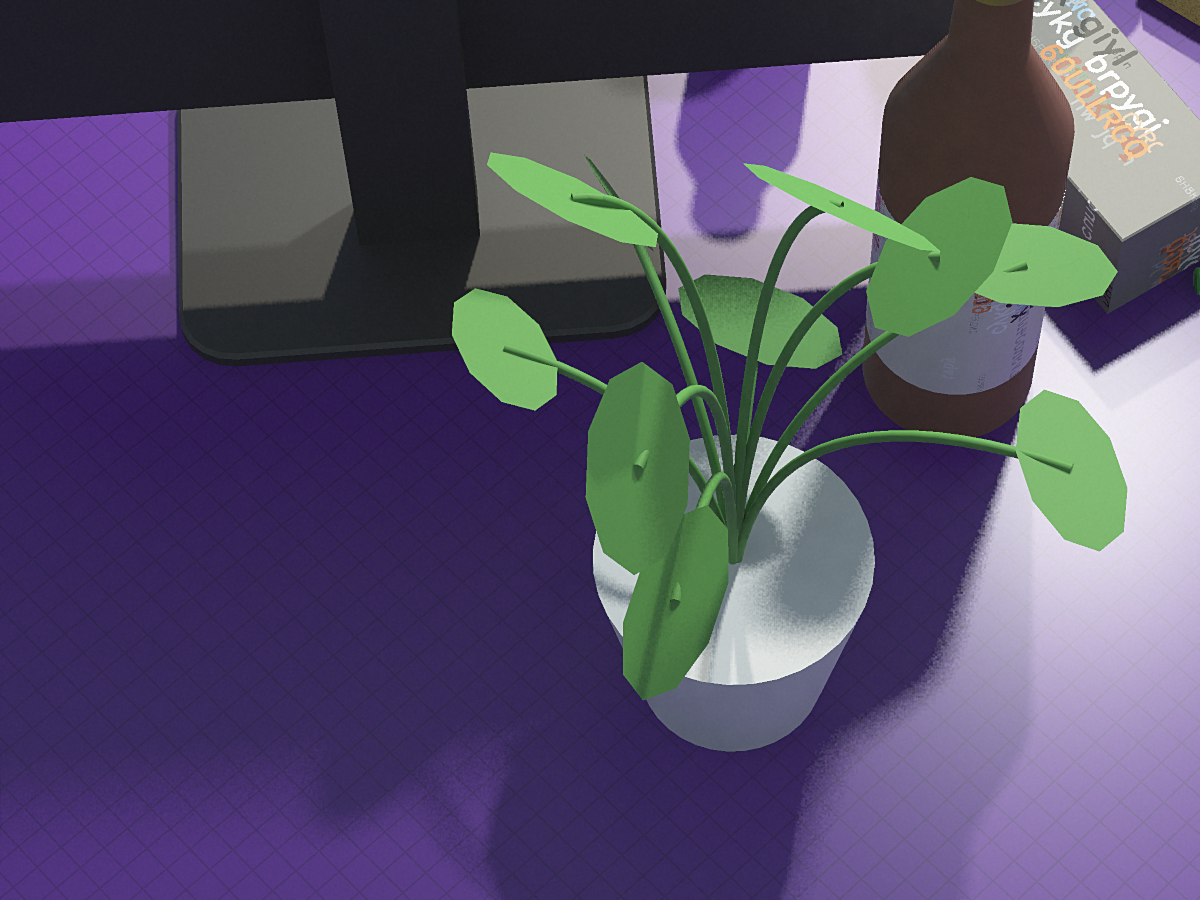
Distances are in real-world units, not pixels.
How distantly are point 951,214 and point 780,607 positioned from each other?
9.25 inches

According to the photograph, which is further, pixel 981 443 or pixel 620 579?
pixel 620 579

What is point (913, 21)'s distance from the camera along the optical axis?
4.645ft

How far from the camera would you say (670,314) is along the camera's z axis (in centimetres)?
126.3

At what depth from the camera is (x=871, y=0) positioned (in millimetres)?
1401

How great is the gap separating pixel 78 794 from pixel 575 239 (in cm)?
33.7

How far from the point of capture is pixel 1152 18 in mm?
1553

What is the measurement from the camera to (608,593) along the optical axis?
4.259 feet

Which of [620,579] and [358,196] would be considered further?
[358,196]

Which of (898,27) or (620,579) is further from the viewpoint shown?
(898,27)

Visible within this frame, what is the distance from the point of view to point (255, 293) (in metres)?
1.479

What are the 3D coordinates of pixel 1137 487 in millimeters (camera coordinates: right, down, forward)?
(234, 16, 1430)

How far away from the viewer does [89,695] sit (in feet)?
4.574

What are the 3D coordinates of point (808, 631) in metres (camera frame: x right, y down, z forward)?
(0.082, 0.071, 1.288)

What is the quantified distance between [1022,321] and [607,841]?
27.7 cm

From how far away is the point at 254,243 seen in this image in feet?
4.896

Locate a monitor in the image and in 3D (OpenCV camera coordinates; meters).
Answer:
[413, 169], at (-0.082, -0.123, 1.440)

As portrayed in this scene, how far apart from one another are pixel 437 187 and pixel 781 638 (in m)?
0.291
